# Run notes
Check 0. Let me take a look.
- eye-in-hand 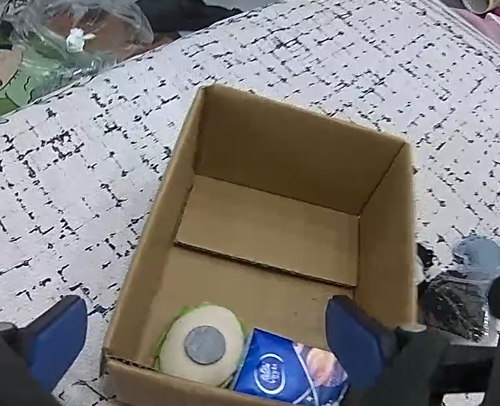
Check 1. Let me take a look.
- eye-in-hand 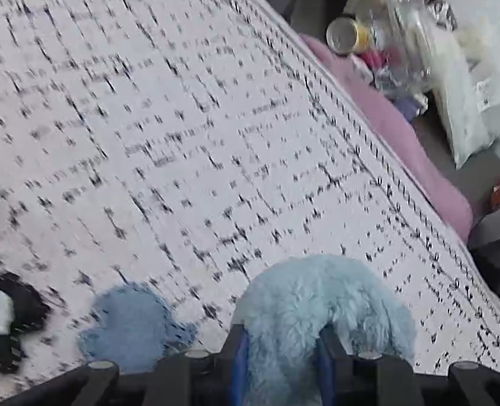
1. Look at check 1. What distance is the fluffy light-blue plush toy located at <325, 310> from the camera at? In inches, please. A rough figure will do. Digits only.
6
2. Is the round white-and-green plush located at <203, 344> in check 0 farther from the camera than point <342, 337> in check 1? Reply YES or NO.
YES
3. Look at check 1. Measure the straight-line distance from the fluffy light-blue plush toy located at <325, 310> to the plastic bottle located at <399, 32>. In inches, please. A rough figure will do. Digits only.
26
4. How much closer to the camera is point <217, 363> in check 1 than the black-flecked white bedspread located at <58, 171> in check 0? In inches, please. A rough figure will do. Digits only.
10
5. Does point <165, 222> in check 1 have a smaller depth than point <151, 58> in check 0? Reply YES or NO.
YES
